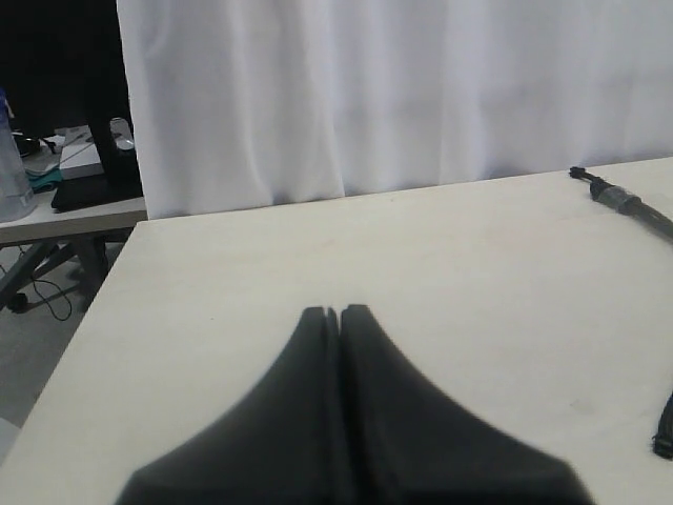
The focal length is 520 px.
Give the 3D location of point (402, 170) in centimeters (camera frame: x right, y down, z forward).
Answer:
(9.2, -7.9, 70.3)

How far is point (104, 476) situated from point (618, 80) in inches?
27.97

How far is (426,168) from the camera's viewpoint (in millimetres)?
704

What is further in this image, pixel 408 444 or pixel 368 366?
pixel 368 366

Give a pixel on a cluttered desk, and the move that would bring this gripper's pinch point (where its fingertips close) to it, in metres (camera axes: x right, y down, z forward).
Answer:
(63,178), offset (-0.428, -0.111, 0.701)

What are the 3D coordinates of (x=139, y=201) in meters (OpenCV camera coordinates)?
(-0.282, -0.040, 0.752)

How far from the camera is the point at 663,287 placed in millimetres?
467

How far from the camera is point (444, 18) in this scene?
24.38 inches

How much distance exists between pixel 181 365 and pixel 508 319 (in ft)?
0.917

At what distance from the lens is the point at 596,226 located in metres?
0.573

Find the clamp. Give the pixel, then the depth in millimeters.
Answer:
(615, 196), 605 millimeters

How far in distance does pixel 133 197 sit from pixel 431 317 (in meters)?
0.505

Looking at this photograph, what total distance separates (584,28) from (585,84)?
0.070 m

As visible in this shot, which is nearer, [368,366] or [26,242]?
[368,366]

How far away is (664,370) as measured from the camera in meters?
0.379

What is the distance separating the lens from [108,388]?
0.416 m

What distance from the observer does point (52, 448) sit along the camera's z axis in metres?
0.367

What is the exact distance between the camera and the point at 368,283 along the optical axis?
1.696 ft

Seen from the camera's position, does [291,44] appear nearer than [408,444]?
No
